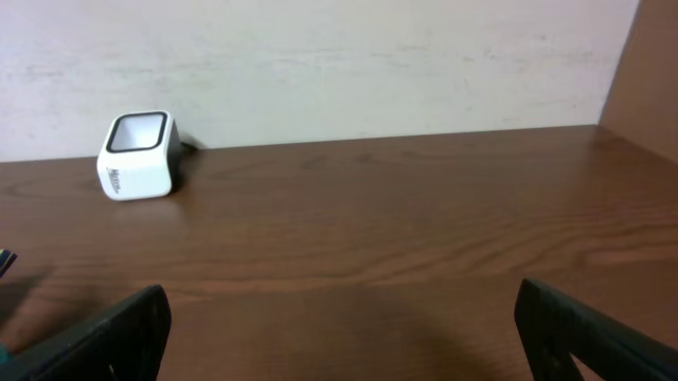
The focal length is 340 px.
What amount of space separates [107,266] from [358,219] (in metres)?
0.275

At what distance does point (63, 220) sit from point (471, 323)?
484mm

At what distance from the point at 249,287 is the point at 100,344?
26.6 cm

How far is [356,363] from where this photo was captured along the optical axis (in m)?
0.257

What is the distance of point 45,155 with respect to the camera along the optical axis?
58.8 centimetres

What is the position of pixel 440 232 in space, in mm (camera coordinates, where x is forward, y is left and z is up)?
(387, -117, -49)

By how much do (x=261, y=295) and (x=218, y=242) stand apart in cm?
10.0

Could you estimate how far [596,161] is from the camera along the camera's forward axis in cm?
52.0

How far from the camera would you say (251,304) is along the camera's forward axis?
30.8cm

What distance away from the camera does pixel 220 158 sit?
57.3 centimetres

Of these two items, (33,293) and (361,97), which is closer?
(33,293)

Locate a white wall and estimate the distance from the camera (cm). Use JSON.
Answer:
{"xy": [339, 64], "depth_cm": 55.2}

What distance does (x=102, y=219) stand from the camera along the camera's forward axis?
42.8cm

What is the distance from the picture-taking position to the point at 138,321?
80mm

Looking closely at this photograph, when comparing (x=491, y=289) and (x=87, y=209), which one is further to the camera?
(x=87, y=209)

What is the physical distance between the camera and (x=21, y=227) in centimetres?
42.0

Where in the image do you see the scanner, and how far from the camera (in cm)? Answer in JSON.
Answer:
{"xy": [135, 156], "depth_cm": 44.3}

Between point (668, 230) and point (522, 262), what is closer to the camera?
point (522, 262)

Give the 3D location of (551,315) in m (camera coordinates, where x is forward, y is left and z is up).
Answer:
(0.080, -0.051, -0.030)
